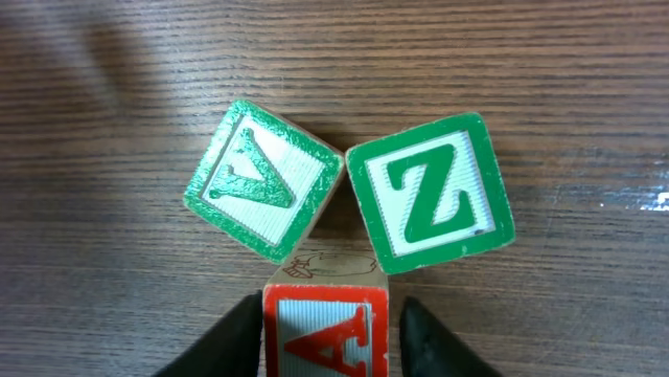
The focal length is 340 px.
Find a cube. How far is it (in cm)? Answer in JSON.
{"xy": [423, 172], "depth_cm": 7.4}
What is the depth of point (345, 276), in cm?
8.3
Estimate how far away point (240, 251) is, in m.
0.11
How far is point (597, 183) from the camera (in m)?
0.10
